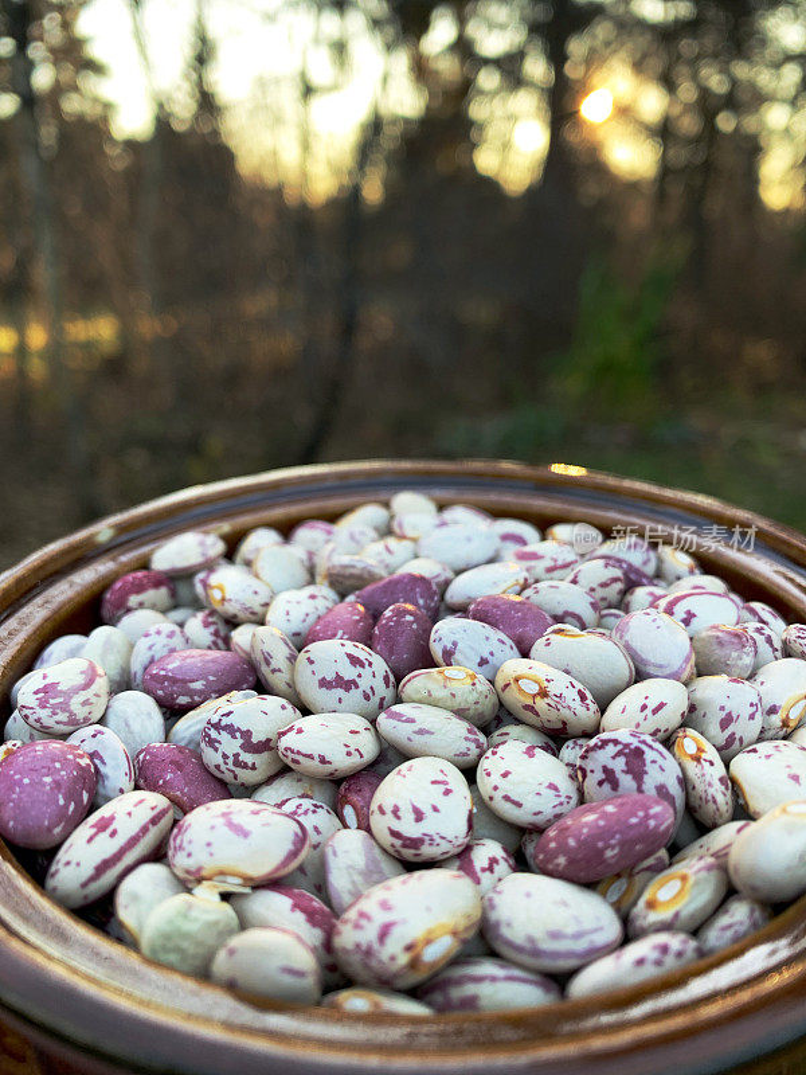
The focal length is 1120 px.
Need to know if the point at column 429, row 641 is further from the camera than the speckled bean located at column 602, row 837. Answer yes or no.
yes
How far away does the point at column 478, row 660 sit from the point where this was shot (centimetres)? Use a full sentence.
The camera sees the point at column 478, row 660 at a depth of 13.1 centimetres.
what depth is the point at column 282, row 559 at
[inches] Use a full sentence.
In camera coordinates, the point at column 282, row 559 has a depth of 6.1 inches.
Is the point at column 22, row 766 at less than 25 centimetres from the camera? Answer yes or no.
yes
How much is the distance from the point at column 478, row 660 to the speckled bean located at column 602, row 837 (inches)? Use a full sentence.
The estimated distance from the speckled bean located at column 602, row 837 to the point at column 478, row 660 is 1.1 inches.
